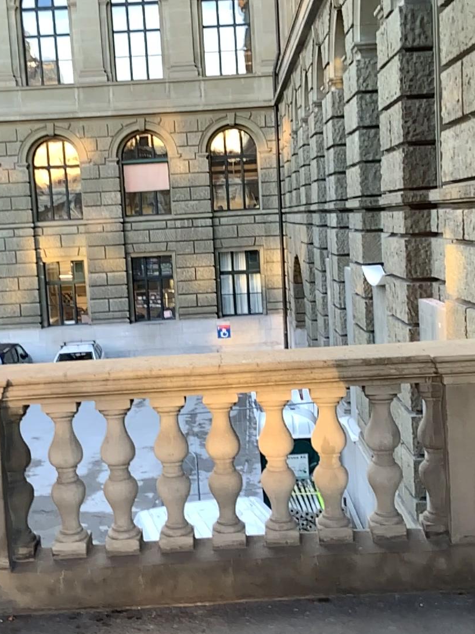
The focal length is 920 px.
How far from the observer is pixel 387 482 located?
13.0ft

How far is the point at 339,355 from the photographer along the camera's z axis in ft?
12.6

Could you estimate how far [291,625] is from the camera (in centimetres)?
359

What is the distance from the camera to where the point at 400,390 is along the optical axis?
153 inches

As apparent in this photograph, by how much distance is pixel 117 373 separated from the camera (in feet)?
12.3

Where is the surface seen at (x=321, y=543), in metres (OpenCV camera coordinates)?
(0.35, 0.95, 3.90)

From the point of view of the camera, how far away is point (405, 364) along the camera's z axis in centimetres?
382

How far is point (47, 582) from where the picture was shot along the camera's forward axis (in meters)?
3.80

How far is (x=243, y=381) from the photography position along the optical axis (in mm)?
3741

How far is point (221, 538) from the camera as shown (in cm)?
392
